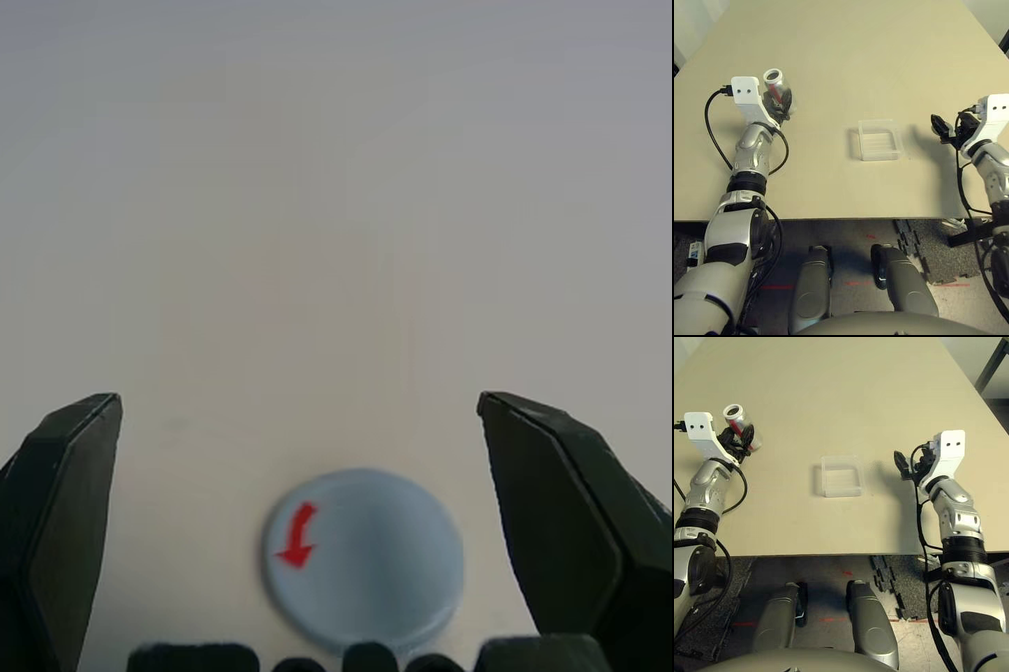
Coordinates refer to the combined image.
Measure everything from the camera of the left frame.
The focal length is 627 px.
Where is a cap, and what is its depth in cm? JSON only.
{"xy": [364, 558], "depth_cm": 15.1}
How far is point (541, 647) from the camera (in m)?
0.063
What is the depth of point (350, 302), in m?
0.218
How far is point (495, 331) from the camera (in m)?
0.202
